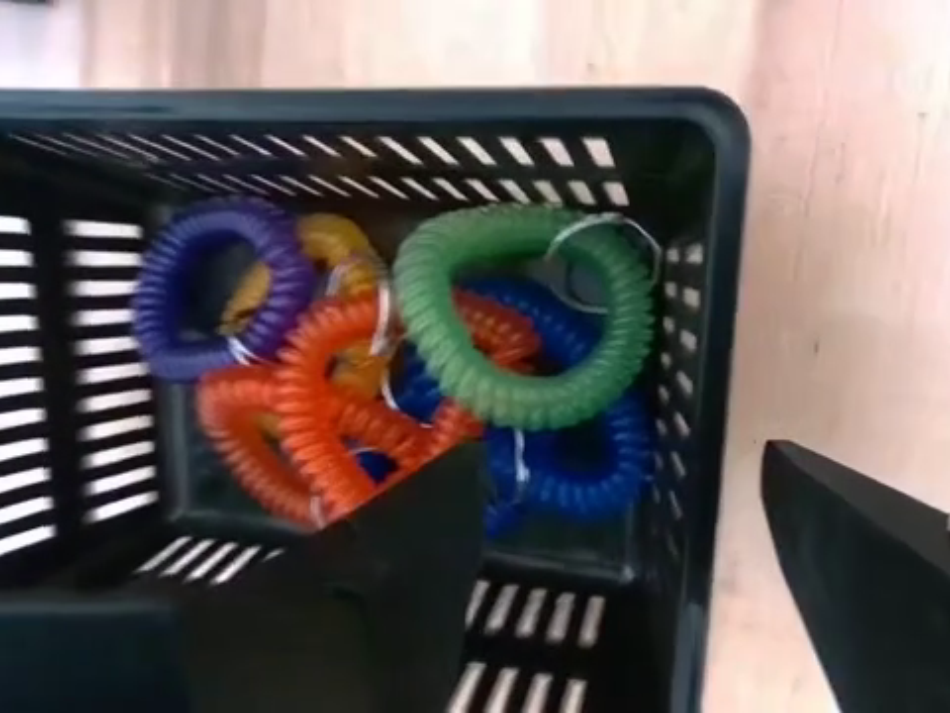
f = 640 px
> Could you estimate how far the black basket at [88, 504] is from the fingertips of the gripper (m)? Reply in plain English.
Measured from the fingertips, the black basket at [88, 504] is 0.142 m away.
